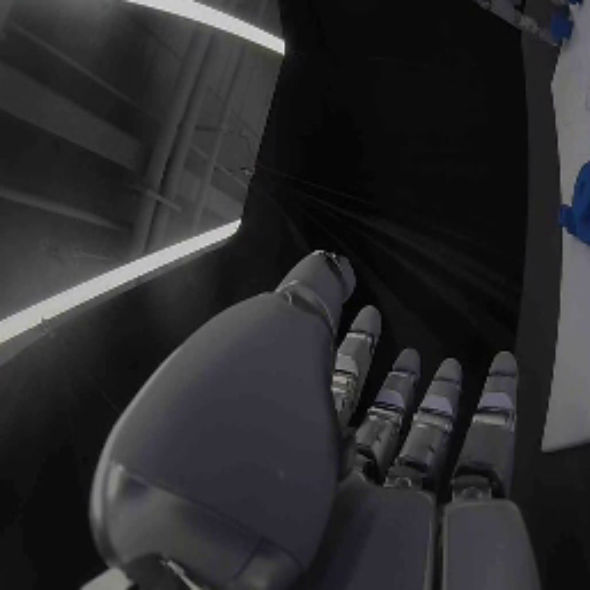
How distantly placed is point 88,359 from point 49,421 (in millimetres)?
197

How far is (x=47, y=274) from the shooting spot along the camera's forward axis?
203.5cm

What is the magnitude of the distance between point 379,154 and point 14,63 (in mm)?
2244

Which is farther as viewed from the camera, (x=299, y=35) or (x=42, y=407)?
(x=299, y=35)

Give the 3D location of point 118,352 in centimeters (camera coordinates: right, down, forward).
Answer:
(-51.7, 14.1, 82.4)

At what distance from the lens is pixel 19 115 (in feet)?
4.54

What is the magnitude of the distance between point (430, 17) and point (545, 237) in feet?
3.77

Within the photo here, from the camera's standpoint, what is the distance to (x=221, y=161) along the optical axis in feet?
11.56

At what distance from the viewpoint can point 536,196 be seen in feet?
1.14

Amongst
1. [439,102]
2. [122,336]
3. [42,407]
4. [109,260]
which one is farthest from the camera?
[109,260]

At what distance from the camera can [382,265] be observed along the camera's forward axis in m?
1.14

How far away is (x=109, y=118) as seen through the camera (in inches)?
82.40

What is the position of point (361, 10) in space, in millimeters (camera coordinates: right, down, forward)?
(316, -1012, 1160)

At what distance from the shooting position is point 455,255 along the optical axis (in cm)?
108.8

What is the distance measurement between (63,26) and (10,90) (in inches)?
21.19

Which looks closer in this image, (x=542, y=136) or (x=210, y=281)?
(x=542, y=136)

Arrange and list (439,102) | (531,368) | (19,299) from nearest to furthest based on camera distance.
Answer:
(531,368)
(439,102)
(19,299)

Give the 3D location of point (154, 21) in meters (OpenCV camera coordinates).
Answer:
(-1.179, -1.879, 2.108)

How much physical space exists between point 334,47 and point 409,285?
3.424ft

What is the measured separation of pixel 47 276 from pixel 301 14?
7.883 ft

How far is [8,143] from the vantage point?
4.630 ft

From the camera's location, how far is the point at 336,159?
1.38 metres

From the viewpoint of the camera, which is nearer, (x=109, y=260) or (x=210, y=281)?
(x=210, y=281)
